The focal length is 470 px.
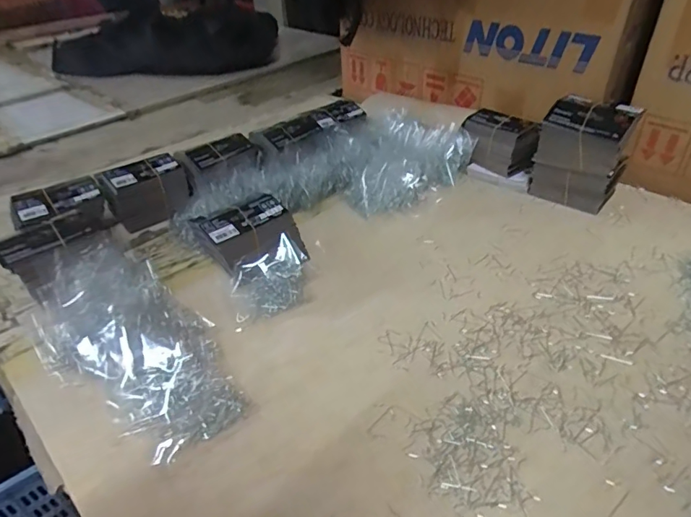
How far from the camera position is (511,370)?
0.440 m

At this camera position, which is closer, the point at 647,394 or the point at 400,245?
the point at 647,394

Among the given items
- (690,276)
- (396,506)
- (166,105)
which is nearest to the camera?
(396,506)

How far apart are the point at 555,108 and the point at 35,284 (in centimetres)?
64.4

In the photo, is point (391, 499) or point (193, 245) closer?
point (391, 499)

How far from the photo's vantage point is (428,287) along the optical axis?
0.538 metres

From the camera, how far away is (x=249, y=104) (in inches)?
43.98

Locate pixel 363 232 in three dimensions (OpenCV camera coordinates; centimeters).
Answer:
(2.4, -3.6, 64.1)

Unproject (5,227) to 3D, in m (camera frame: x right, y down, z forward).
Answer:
(-0.489, -0.045, 0.676)

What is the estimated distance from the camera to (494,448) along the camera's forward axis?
0.379 metres

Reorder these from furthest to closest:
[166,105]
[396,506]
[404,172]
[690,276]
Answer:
1. [166,105]
2. [404,172]
3. [690,276]
4. [396,506]

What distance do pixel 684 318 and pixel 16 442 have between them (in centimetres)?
132.5

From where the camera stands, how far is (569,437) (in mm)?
384

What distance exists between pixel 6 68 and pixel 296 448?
55.06 inches

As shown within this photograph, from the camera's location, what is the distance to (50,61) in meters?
1.195

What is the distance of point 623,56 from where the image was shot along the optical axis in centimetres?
65.4

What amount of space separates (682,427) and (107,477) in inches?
18.55

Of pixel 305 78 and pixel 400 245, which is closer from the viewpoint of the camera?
pixel 400 245

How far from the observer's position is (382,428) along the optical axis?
0.396 meters

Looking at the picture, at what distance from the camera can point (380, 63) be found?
946mm

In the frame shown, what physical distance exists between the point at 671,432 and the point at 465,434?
170mm

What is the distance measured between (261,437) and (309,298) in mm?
175

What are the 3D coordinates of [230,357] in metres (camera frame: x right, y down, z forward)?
(-0.114, 0.098, 0.465)
